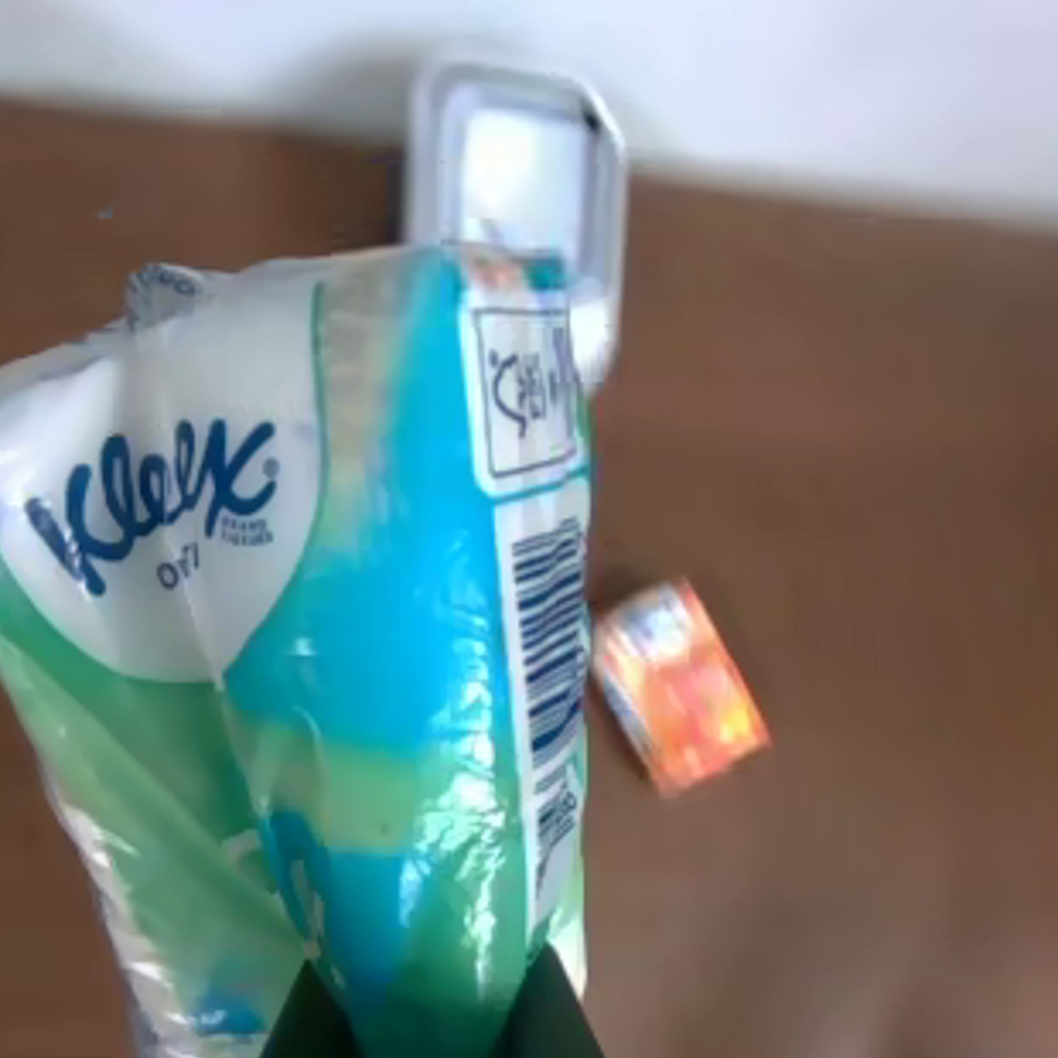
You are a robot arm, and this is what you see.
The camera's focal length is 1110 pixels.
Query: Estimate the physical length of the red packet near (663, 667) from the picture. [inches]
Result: 3 inches.
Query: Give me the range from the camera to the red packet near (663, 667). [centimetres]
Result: 49 centimetres.
